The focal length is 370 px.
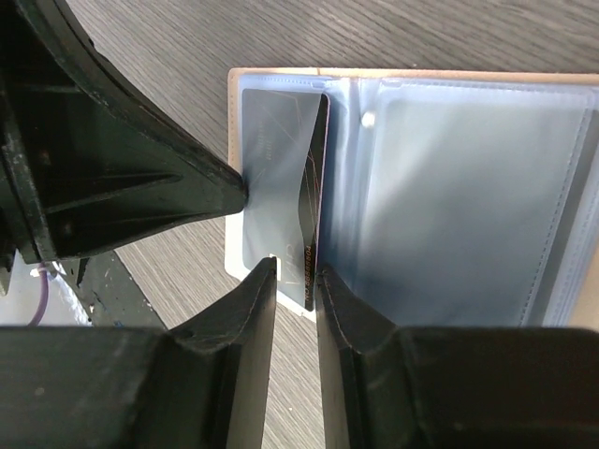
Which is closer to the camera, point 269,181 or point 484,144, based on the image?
point 484,144

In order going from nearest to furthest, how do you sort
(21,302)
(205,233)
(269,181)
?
(269,181) < (205,233) < (21,302)

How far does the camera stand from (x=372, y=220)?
131 millimetres

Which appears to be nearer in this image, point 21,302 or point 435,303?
point 435,303

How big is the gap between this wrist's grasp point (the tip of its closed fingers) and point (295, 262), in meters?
0.006

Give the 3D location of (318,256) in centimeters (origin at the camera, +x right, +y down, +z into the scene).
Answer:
(0.7, 1.3, 14.7)

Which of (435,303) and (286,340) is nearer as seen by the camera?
(435,303)

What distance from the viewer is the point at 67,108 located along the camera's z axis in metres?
0.111

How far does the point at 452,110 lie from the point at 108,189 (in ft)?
0.387

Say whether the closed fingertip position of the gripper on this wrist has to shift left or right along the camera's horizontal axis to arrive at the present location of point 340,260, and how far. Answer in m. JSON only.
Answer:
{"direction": "right", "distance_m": 0.018}

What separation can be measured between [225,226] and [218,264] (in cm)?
2.4

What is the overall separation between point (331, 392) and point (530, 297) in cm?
6.7

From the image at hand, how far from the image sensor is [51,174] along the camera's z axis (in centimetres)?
12.2

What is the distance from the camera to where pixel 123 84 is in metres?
0.125

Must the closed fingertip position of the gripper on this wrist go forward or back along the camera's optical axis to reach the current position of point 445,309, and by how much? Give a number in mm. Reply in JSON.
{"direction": "back", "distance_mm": 30}

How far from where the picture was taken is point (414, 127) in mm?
116

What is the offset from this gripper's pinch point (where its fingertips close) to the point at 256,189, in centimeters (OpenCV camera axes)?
(-1.7, -3.4, 1.7)

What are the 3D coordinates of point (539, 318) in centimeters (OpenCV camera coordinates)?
(6.7, 2.6, 10.1)

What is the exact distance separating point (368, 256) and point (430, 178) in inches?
1.47

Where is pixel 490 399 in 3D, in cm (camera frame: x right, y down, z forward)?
(1.6, 1.5, 3.1)

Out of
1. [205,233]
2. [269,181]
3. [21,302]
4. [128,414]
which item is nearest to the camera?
[128,414]

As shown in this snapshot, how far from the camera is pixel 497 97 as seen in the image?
4.06 inches

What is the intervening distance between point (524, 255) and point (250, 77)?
0.128 meters

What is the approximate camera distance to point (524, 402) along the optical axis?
0.099ft

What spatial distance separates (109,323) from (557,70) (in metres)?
0.349

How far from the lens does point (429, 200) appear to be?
0.386ft

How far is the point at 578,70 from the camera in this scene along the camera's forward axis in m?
0.093
